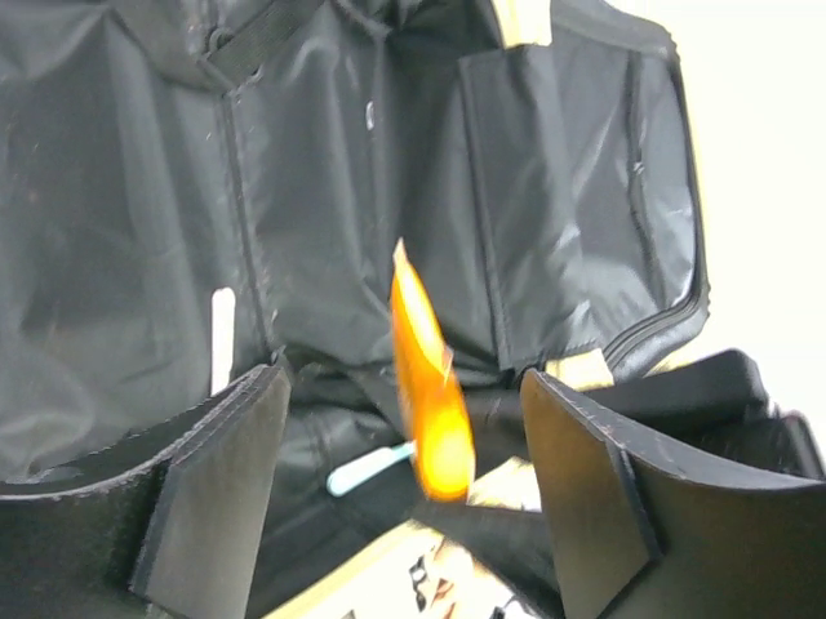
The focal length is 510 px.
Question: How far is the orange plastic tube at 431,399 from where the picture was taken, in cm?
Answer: 15.5 centimeters

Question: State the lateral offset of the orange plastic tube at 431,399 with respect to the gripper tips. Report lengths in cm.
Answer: right: 0.9 centimeters

